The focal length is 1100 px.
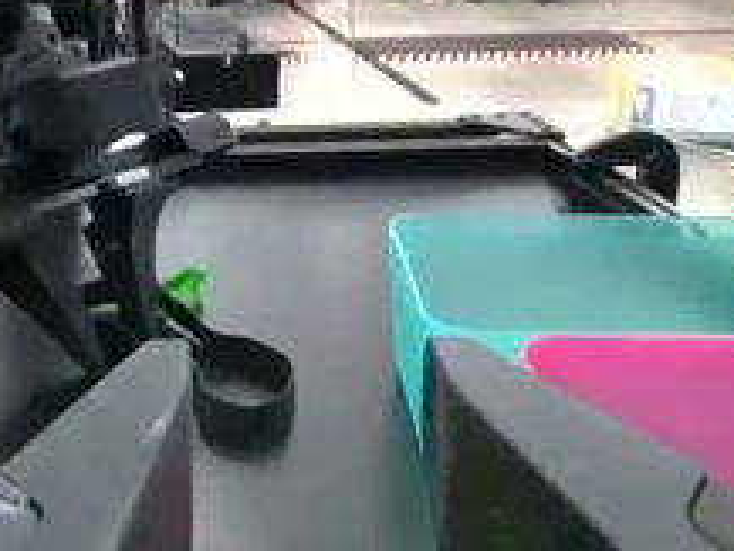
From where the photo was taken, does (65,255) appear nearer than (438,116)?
Yes

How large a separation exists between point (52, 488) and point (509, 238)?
0.455 m

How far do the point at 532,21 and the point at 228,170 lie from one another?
12.647 feet

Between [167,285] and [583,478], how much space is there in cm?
47.9

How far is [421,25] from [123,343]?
4.002 metres

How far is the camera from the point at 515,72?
3712 mm

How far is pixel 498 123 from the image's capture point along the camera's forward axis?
846 millimetres

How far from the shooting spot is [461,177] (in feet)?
2.592

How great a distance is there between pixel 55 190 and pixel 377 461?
168mm

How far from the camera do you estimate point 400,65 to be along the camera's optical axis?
3.745 m

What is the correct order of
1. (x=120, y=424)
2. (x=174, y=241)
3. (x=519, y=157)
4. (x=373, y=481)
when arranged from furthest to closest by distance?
(x=519, y=157)
(x=174, y=241)
(x=373, y=481)
(x=120, y=424)

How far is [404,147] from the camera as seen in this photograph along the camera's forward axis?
78.9 cm

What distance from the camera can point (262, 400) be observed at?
0.466 m

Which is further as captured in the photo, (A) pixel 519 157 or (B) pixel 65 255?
(A) pixel 519 157

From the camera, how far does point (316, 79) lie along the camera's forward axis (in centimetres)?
354.4

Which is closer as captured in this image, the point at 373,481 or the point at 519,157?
the point at 373,481

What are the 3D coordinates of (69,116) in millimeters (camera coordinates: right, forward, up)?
(-117, 422, 62)

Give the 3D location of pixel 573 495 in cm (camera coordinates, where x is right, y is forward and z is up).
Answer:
(1.3, 7.8, -1.5)

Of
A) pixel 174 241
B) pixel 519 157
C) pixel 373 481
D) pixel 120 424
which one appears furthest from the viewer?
pixel 519 157

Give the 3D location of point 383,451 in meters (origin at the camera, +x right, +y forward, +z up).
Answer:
(0.005, 0.439, -0.067)

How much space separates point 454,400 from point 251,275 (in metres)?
0.503

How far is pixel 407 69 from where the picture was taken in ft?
12.151

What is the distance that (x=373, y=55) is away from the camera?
3.813m
